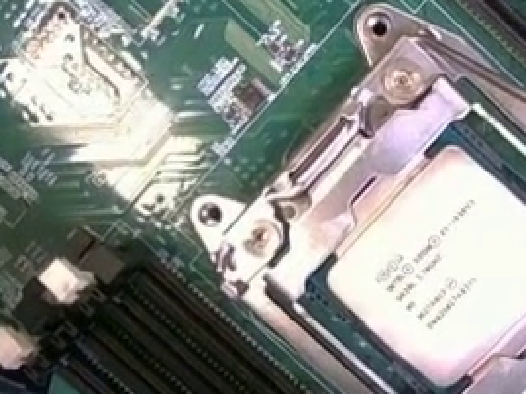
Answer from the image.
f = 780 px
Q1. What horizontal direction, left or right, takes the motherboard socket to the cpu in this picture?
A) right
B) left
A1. A

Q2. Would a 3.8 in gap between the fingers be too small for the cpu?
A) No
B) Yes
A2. A

